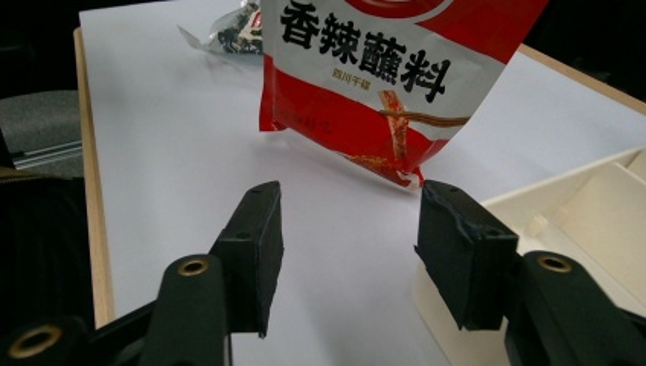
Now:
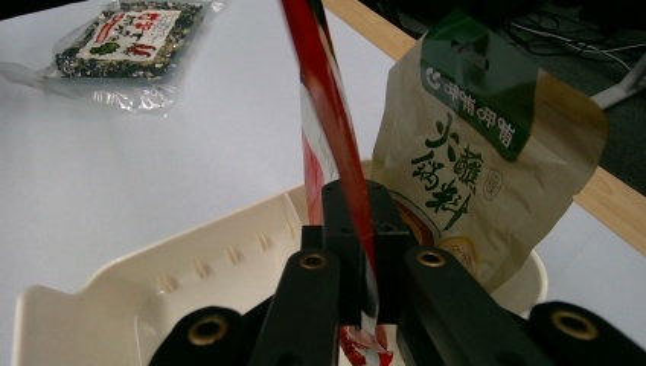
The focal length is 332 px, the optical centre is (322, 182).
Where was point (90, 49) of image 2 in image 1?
[250, 31]
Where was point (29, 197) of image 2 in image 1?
[224, 162]
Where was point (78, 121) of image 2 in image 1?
[252, 94]
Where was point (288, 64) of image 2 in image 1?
hidden
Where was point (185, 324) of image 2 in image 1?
on the gripper
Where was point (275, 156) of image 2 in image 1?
[486, 146]
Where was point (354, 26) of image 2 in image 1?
hidden
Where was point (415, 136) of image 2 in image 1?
out of view
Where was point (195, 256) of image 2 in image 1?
hidden
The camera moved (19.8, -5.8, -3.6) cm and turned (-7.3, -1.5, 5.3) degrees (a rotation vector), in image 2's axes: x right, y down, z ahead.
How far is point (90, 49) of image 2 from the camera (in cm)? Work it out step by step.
Same point in image 1: (250, 31)
Lens distortion: small
Without the rotation = (250, 31) rotated by (7.3, 1.5, -5.3) degrees = (238, -15)
Disparity in x = 238 - 90 = 148 px
Pixels from centre = 238 - 322 = -84 px
Depth = (focal length * move right - pixels from centre * move ahead) / disparity = (332 * 19.8 - (-84) * (-3.6)) / 148 = (6573.6 - 302.4) / 148 = 6271.2 / 148 = 42.4 cm
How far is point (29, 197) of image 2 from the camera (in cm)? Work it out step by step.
Same point in image 1: (224, 162)
Lens distortion: small
Without the rotation = (224, 162) rotated by (7.3, 1.5, -5.3) degrees = (229, 128)
Disparity in x = 229 - 29 = 200 px
Pixels from centre = 229 - 322 = -93 px
Depth = (focal length * move right - pixels from centre * move ahead) / disparity = (332 * 19.8 - (-93) * (-3.6)) / 200 = (6573.6 - 334.8) / 200 = 6238.8 / 200 = 31.2 cm
